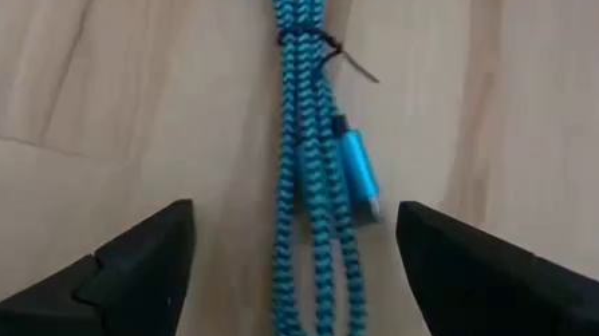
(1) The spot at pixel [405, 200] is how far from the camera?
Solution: About 0.122 m.
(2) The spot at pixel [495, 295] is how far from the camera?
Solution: About 0.075 m.
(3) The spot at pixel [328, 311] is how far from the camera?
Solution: About 0.107 m.
